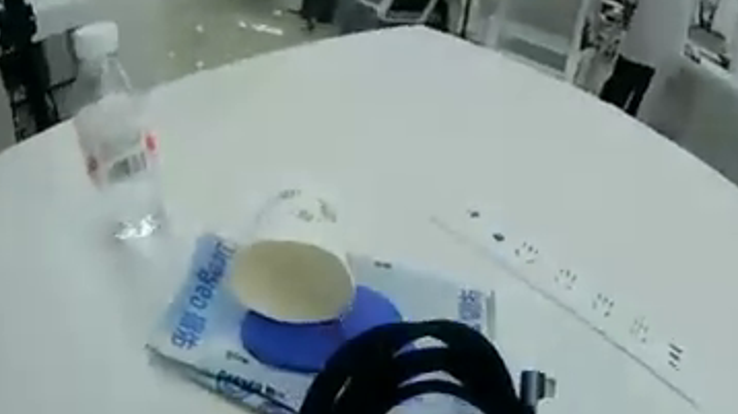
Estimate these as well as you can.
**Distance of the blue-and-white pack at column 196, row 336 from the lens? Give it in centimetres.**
It's 27.7 centimetres away.

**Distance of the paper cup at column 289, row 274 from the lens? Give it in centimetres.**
It's 26.1 centimetres away.

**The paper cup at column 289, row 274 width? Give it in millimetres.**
63 millimetres

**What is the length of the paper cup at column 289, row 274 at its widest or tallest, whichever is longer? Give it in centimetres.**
That's around 8.9 centimetres.

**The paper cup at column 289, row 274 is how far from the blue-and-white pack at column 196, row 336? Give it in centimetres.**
Somewhere around 7.6 centimetres.

